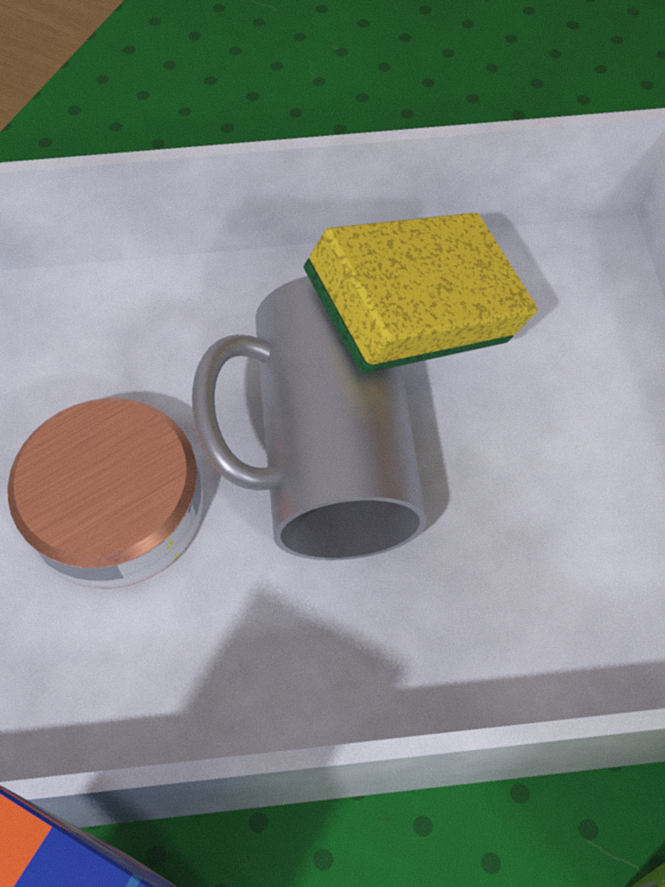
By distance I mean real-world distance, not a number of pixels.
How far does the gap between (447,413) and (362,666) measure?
136 mm

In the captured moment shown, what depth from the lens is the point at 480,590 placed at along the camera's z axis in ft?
1.466

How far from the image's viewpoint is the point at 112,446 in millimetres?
444

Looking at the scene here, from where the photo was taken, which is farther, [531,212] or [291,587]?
[531,212]

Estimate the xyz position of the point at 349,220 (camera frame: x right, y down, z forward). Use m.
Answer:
(0.009, -0.121, 0.530)

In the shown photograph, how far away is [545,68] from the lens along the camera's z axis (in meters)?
0.613

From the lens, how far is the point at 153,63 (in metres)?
0.617

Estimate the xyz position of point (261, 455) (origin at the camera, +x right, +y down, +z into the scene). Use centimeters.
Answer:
(-3.5, 0.6, 48.1)

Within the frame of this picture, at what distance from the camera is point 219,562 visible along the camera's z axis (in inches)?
17.87

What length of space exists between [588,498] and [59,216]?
0.303m

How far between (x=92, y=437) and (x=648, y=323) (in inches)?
11.51

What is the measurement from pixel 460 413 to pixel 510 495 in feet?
0.166

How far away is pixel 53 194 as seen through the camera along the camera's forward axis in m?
0.490

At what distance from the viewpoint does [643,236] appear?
54.5 centimetres

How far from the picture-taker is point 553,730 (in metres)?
0.346

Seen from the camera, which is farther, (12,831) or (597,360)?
(597,360)

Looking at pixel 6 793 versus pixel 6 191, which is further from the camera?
pixel 6 191
